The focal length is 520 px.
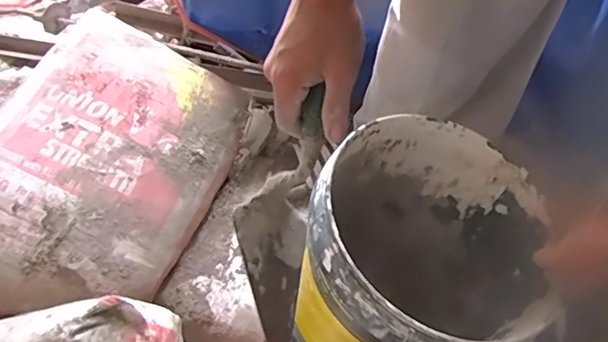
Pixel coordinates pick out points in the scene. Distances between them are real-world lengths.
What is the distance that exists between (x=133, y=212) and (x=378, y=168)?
401 millimetres

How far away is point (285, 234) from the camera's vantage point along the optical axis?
50.2 cm

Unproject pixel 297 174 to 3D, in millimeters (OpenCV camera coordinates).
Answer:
(-6, 3, 474)

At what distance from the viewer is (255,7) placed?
1.008 m

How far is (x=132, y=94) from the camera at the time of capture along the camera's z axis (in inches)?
36.45

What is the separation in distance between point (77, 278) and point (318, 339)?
0.374m

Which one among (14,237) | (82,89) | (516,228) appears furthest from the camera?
(82,89)

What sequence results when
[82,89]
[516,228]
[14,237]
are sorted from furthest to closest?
[82,89], [14,237], [516,228]

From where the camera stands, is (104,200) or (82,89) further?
(82,89)

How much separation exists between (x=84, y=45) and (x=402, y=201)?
65.5cm

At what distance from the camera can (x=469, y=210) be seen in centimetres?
75.4

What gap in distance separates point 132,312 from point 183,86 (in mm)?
486

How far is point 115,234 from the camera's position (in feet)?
2.675

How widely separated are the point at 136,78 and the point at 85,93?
0.091m

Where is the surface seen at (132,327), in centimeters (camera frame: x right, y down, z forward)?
(-20.2, 18.5, 60.9)

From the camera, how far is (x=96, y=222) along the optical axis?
0.810m

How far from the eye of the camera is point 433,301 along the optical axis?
80.0 cm

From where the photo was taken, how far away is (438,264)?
2.648 feet

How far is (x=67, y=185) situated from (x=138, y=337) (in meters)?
0.337

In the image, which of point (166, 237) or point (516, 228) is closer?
point (516, 228)

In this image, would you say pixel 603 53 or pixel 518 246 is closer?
pixel 518 246

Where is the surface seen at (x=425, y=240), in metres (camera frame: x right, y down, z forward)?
(0.194, 0.111, 0.820)

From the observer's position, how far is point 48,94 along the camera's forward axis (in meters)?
0.916
